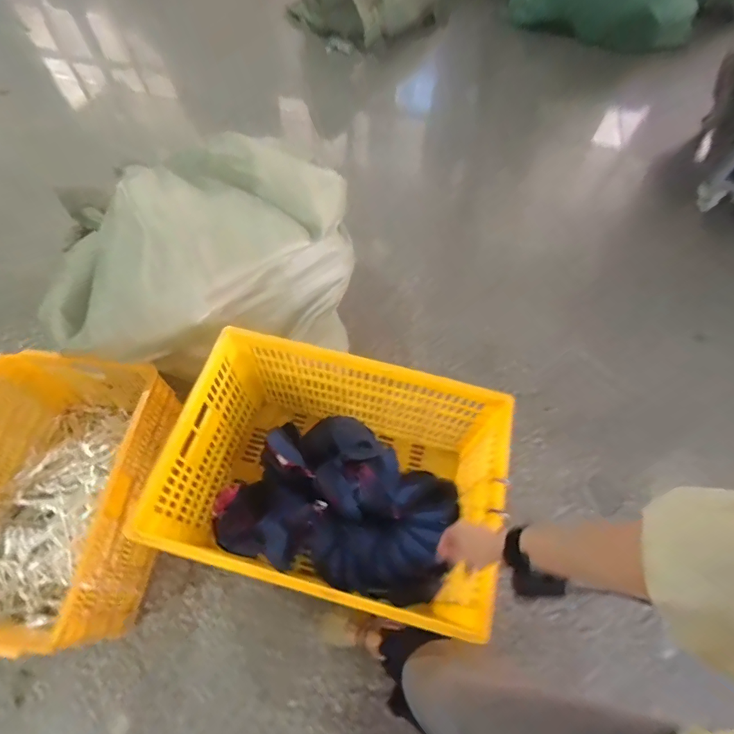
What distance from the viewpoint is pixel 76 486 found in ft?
3.54

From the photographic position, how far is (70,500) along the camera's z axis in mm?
1046

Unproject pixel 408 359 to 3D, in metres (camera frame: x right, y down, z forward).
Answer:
(0.142, -0.025, 1.463)

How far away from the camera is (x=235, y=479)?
1191 millimetres

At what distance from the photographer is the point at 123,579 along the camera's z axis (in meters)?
1.00

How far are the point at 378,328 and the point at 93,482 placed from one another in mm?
937

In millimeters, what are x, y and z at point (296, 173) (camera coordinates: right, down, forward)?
(-184, -507, 1114)

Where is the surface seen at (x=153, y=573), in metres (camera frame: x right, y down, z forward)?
(-0.554, 0.534, 1.100)

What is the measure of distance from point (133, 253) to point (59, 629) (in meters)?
0.74

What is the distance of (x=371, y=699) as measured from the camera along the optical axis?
101.1cm

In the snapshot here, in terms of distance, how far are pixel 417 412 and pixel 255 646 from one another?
702mm

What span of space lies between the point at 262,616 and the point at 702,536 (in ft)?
3.39

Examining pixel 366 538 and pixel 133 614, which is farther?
pixel 133 614

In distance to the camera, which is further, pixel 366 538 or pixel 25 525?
pixel 25 525

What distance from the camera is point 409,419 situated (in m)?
1.16

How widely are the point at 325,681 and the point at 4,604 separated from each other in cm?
75.5

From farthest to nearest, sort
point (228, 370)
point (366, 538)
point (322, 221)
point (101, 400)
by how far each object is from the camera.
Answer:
1. point (101, 400)
2. point (322, 221)
3. point (228, 370)
4. point (366, 538)

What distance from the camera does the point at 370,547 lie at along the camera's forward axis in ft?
3.02

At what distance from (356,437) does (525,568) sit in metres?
0.71

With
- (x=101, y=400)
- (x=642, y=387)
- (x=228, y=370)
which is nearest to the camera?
(x=228, y=370)

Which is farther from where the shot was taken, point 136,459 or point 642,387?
point 642,387

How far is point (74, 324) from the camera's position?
958 mm

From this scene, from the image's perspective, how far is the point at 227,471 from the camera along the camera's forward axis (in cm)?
116.6
